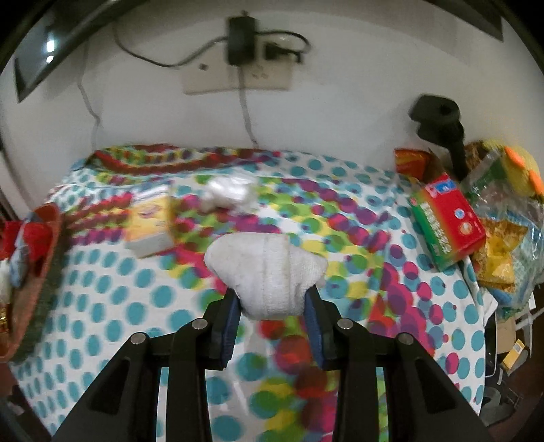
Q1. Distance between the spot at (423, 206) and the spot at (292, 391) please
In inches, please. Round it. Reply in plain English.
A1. It's about 10 in.

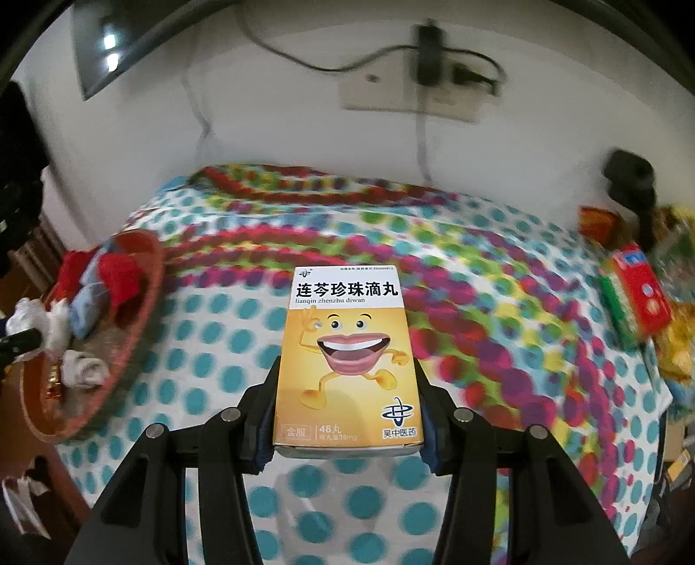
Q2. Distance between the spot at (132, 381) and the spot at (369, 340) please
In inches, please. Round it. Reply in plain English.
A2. It's about 9 in.

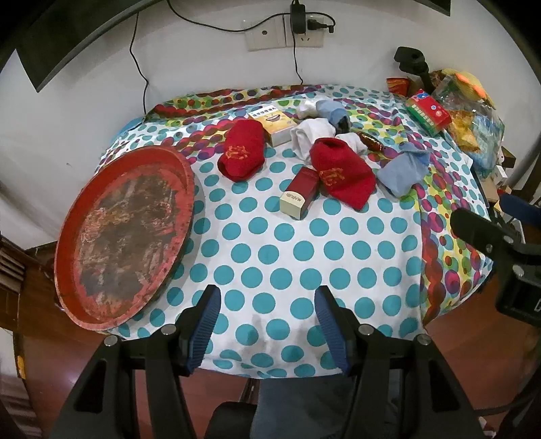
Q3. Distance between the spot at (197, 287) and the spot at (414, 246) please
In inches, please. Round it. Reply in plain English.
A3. It's about 10 in.

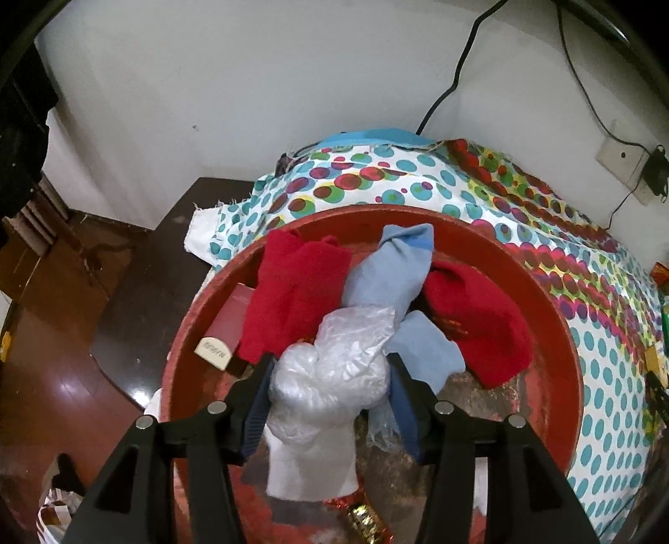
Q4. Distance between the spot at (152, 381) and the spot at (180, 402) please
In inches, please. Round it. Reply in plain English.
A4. It's about 10 in.

